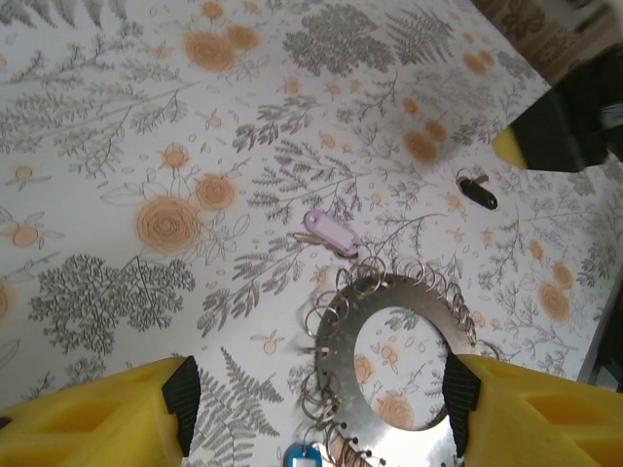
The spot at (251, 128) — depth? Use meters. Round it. 0.31
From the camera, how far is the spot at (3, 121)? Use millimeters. 236
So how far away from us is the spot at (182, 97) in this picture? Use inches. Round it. 12
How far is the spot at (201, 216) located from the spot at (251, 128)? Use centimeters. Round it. 9
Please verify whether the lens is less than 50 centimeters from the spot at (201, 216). Yes.
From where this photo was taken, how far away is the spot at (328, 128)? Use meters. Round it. 0.35
